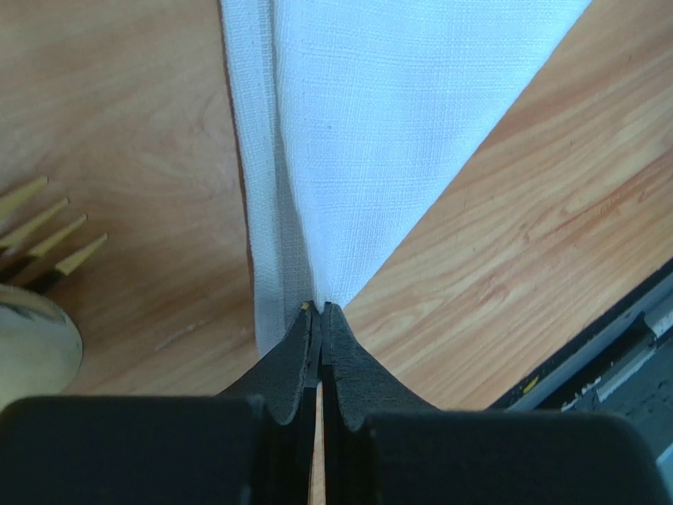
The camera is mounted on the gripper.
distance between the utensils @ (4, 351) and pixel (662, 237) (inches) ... 12.0
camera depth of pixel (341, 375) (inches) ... 3.4
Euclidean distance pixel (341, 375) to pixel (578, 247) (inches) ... 7.1
